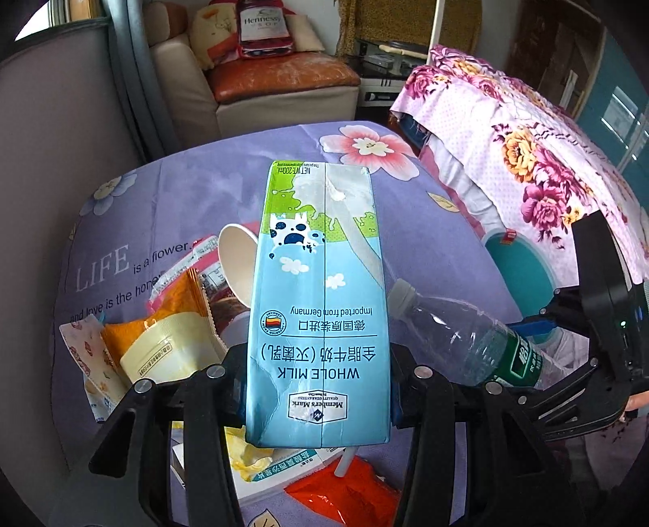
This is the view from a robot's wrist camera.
depth order pixel <263, 179> vs pixel <244, 61> - farther - Pixel <244, 61>
farther object (pixel <377, 175> | the tabletop at pixel <426, 243>) - Pixel <377, 175>
distance camera to pixel <314, 99> - 0.884 metres
camera-to-pixel <460, 205> distance - 0.618 metres
point-to-point distance the tabletop at pixel <426, 243>–pixel <244, 61> - 1.210 metres
pixel <136, 262> camera range - 0.242 metres
pixel <183, 326> depth (from camera) - 0.144 metres
